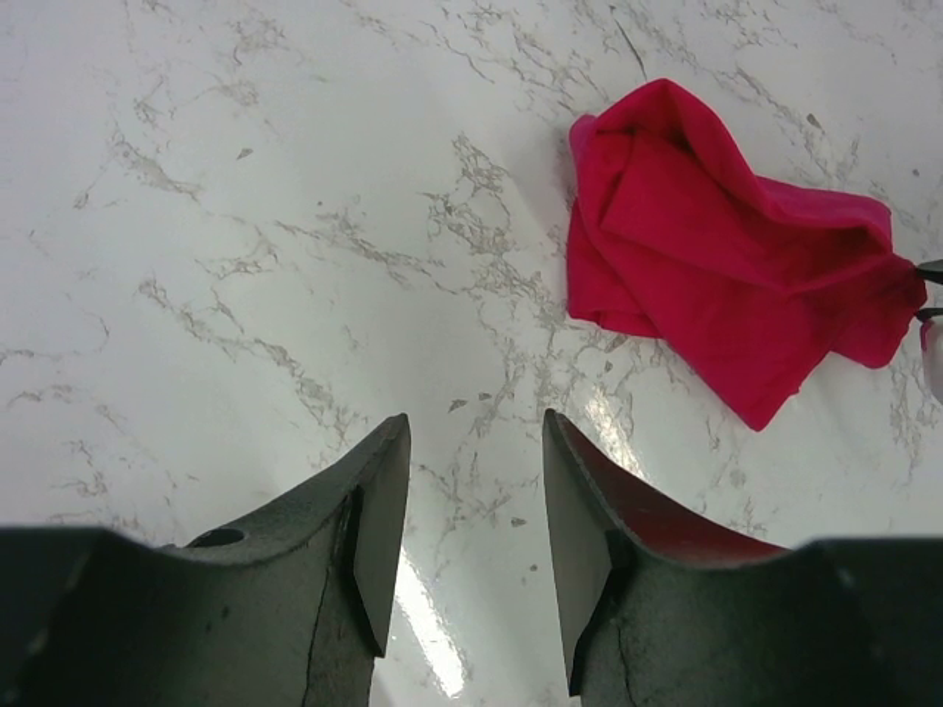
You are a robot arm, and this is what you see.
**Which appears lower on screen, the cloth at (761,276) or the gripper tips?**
the gripper tips

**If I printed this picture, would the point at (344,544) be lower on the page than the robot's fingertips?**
yes

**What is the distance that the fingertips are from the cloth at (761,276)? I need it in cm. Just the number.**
27.9

